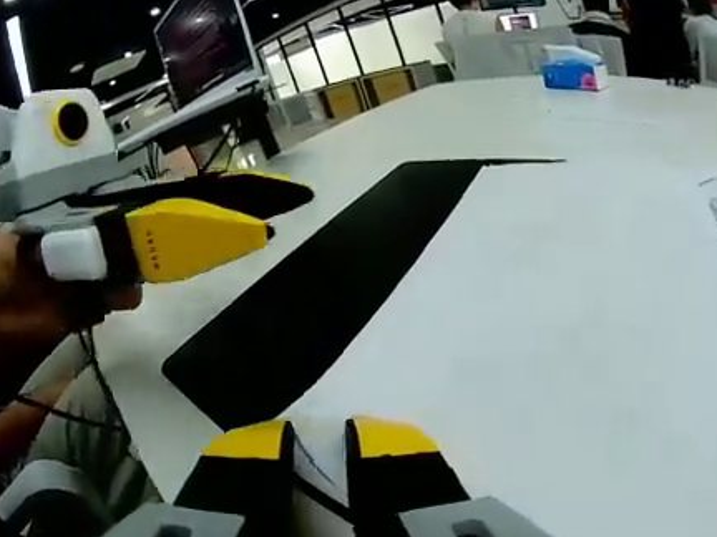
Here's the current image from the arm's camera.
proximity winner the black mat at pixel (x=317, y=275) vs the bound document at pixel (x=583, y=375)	bound document
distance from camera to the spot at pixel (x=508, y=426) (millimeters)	101
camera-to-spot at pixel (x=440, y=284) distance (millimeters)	179
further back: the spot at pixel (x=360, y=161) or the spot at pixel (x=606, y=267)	spot at pixel (x=360, y=161)
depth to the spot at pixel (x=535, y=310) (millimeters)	142
